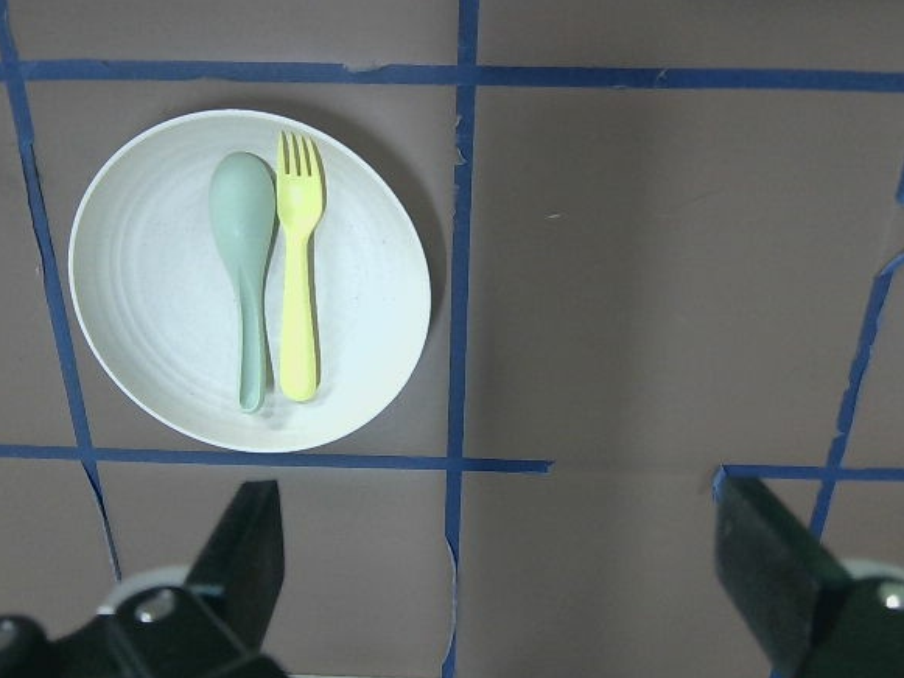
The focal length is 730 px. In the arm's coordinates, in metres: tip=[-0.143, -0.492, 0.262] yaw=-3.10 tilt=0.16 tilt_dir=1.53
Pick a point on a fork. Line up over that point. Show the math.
Fork: at (296, 288)
Spot straight below the gripper: (481, 218)
Error right in the image: about -0.103 m
Error up in the image: about -0.035 m
Image right, in the arm's axes = (cos(yaw), sin(yaw)) = (cos(-3.10), sin(-3.10)) = (-0.999, -0.042)
Image up, in the arm's axes = (-sin(yaw), cos(yaw)) = (0.042, -0.999)
Move = error right * image right + error up * image up = -0.103 * (-0.999, -0.042) + (-0.035) * (0.042, -0.999) = (0.101, 0.039) m
Goal = tip + move = (-0.143, -0.492) + (0.101, 0.039) = (-0.042, -0.453) m
Length of the move = sqrt(0.101^2 + 0.039^2) = 0.108 m
Lined up to begin with (within 0.02 m)? 0.108 >= 0.02, so no
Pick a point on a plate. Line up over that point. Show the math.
Plate: at (153, 288)
Spot straight below the gripper: (481, 218)
Error right in the image: about -0.187 m
Error up in the image: about -0.037 m
Image right, in the arm's axes = (cos(yaw), sin(yaw)) = (cos(-3.10), sin(-3.10)) = (-0.999, -0.042)
Image up, in the arm's axes = (-sin(yaw), cos(yaw)) = (0.042, -0.999)
Move = error right * image right + error up * image up = -0.187 * (-0.999, -0.042) + (-0.037) * (0.042, -0.999) = (0.185, 0.045) m
Goal = tip + move = (-0.143, -0.492) + (0.185, 0.045) = (0.042, -0.447) m
Length of the move = sqrt(0.185^2 + 0.045^2) = 0.190 m
Lined up to begin with (within 0.02 m)? 0.190 >= 0.02, so no
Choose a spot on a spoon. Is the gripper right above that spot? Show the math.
Spoon: at (246, 258)
Spot straight below the gripper: (481, 218)
Error right in the image: about -0.127 m
Error up in the image: about -0.017 m
Image right, in the arm's axes = (cos(yaw), sin(yaw)) = (cos(-3.10), sin(-3.10)) = (-0.999, -0.042)
Image up, in the arm's axes = (-sin(yaw), cos(yaw)) = (0.042, -0.999)
Move = error right * image right + error up * image up = -0.127 * (-0.999, -0.042) + (-0.017) * (0.042, -0.999) = (0.126, 0.022) m
Goal = tip + move = (-0.143, -0.492) + (0.126, 0.022) = (-0.017, -0.470) m
Length of the move = sqrt(0.126^2 + 0.022^2) = 0.128 m
Lined up (within 0.02 m)? 0.128 >= 0.02, so no
